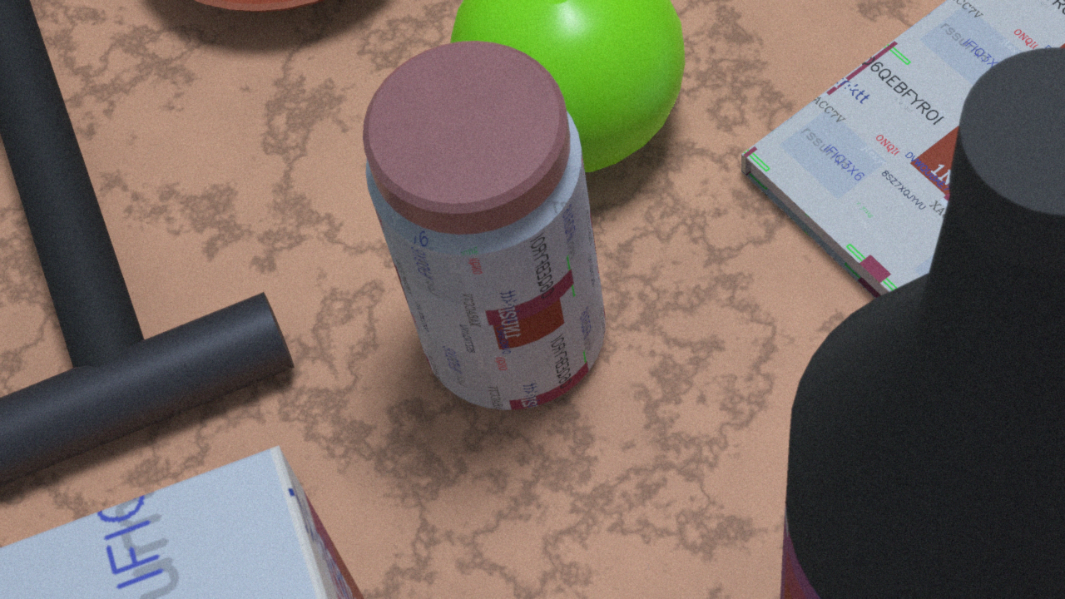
please estimate depth for the point at 592,199
Use metres. A rough figure will do. Leave out the unit.
0.63
How far does the camera sit from the jar at 487,221 (metres)? A rough figure will do. Leave out the unit.
0.49
Report the depth value at the point at 939,213. Use metres. A rough figure will do. Leave out the unit.
0.60
distance camera the point at 1037,105
Use metres. A rough figure will do. Leave out the unit.
0.28
Estimate how far from the lens the point at 526,452 is. Use metres. A rough figure will do. Leave out the unit.
0.59
So which is further, the point at 844,404 or the point at 501,489?
point at 501,489
Where along the depth axis is the point at 990,325, counting from the camera (metres)? A rough figure will do. Leave out the unit.
0.30
Find the distance between the jar at 487,221 and the point at 501,489. Use metres. A rough figure will do. Leave out the unit.
0.12
